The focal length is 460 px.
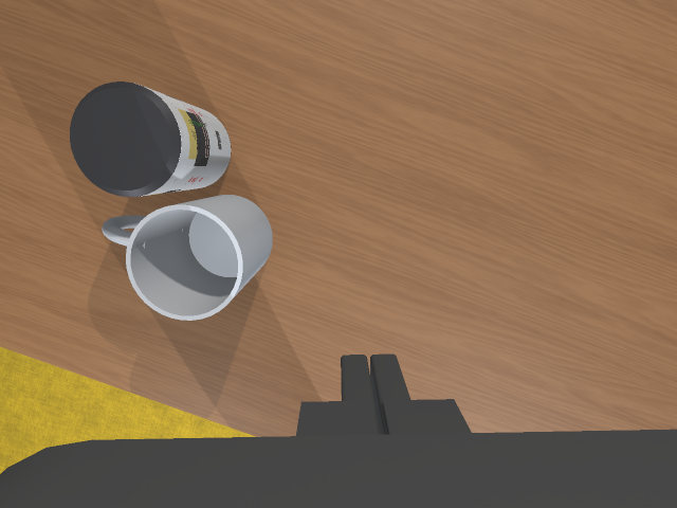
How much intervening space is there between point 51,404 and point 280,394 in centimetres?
125.9

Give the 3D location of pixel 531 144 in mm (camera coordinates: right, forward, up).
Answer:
(158, 377, 90)

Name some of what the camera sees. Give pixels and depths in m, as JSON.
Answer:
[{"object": "can", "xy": [146, 142], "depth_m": 0.266}, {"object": "mug", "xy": [194, 253], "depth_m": 0.398}]

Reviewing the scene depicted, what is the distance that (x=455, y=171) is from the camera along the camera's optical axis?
38.3 centimetres

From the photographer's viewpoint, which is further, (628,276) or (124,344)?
(124,344)

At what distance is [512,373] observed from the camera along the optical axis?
414mm

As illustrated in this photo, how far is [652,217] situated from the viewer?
0.385 metres

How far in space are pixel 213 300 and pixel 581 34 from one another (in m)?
0.349

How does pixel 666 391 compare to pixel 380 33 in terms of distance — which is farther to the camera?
pixel 666 391

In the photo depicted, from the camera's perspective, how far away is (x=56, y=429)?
1.367 metres

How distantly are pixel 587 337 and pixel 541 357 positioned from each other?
0.044 meters

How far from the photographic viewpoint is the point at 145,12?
36.7cm

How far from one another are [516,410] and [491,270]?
134mm

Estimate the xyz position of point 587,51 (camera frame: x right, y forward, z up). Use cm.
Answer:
(19.6, 36.3, 16.0)

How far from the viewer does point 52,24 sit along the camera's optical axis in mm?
371

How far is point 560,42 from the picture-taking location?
0.362 metres

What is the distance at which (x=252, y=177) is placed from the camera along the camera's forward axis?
1.276ft

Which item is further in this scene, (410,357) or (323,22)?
(410,357)
